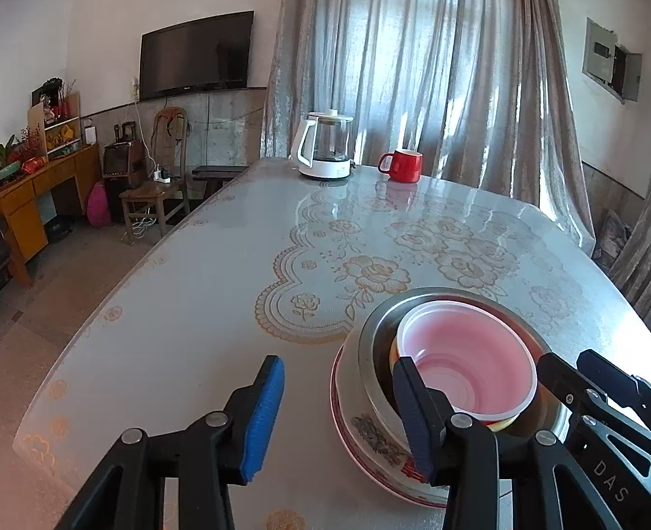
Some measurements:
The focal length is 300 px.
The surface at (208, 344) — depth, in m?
0.269
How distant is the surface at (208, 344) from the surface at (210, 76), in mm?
2171
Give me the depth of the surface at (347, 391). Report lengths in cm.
19.6
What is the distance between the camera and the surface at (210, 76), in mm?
1703
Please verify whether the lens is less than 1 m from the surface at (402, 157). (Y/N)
Y.
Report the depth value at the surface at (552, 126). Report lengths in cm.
134.9
